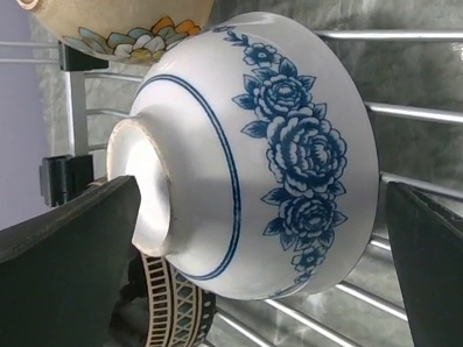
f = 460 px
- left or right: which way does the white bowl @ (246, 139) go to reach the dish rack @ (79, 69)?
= left
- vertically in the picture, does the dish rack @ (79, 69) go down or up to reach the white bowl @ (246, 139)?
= down
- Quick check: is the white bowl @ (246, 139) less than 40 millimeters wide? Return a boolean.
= False
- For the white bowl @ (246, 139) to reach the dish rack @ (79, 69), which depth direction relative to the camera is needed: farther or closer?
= farther
